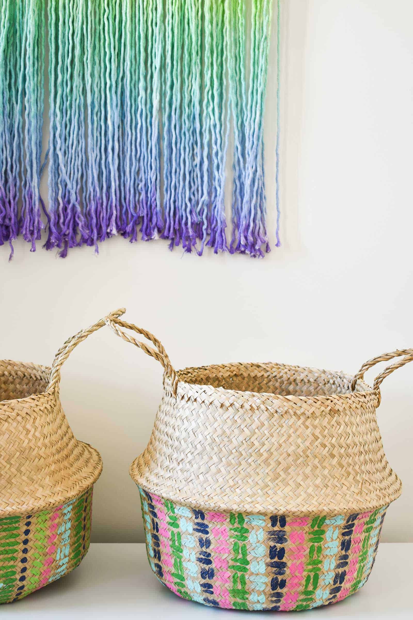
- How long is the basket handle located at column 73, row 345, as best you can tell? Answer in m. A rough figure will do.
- Approximately 0.14 m
